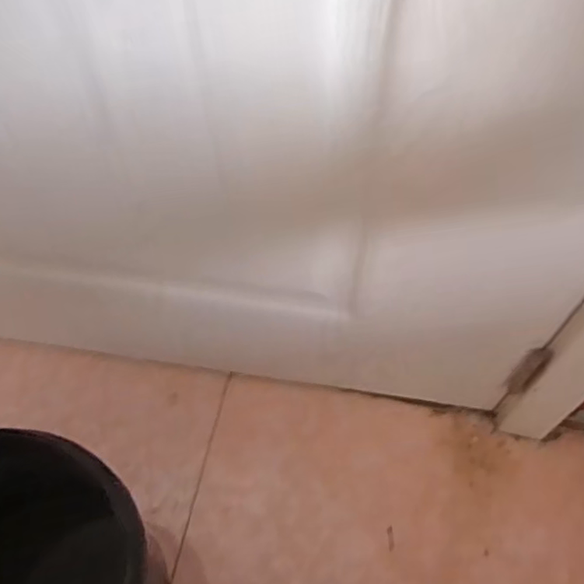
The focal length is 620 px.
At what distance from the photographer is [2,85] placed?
1.642 ft

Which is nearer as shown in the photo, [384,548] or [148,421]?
[384,548]

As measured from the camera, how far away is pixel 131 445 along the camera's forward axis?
0.805m

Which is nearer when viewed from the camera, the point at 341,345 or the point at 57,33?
the point at 57,33

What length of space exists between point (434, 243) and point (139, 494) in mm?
486

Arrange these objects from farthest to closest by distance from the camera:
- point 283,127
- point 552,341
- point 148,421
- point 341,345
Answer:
1. point 148,421
2. point 341,345
3. point 552,341
4. point 283,127

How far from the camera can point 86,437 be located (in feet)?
2.776

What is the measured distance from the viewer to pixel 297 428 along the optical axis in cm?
81.2

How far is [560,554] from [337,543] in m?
0.278

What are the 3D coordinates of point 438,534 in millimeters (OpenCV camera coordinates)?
(187, 308, 757)

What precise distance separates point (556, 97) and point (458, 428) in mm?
527

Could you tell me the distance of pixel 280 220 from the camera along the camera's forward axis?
56.3 centimetres

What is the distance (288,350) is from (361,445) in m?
0.171

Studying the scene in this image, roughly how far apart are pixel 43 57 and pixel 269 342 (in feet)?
1.346

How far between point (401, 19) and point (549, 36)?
8.3 cm

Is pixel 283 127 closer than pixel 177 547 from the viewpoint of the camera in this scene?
Yes

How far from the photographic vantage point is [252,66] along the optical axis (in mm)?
427

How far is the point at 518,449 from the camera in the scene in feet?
2.652

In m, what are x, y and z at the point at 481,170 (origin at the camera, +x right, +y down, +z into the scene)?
(0.137, -0.085, 0.457)

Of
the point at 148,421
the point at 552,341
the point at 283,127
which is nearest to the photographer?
the point at 283,127

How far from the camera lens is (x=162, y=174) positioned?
20.86 inches

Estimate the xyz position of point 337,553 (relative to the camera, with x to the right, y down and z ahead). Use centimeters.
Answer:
(5.7, 32.7, 74.4)

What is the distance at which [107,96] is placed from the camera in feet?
1.541
